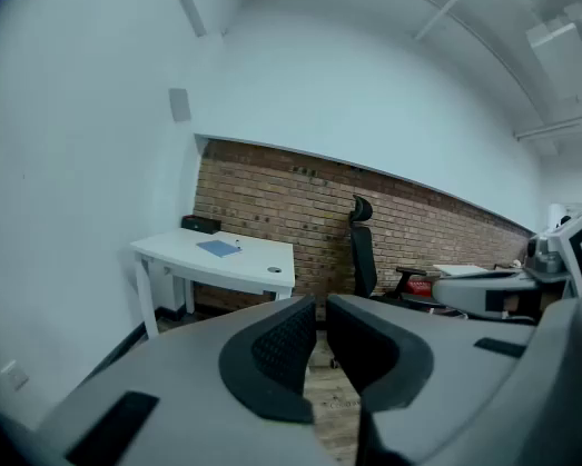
Input: Work out how far the point at column 426, row 284 is from the camera's viewpoint. Answer in centimeters. Number only.
Output: 129.4
Input: If I'm looking through this camera, how far away is the desk at column 181, row 254? Answer in centimeters. Number only.
Output: 72.9
Input: What is the true 3D distance from the desk at column 181, row 254 to the point at column 441, row 199? Answer in centimeters. Number only.
Output: 206.7
Input: How far is the point at column 455, row 99 from where the picture was taken? Answer in centimeters. Number only.
Output: 90.0
Input: What distance is the point at column 313, row 170 from the camera at? Answer in centimeters. Number only.
Output: 119.2
